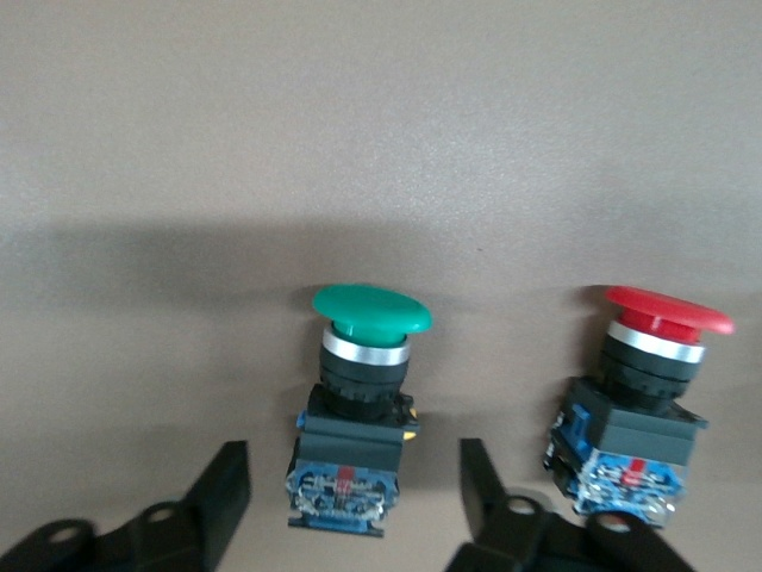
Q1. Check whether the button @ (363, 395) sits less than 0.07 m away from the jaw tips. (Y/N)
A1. Y

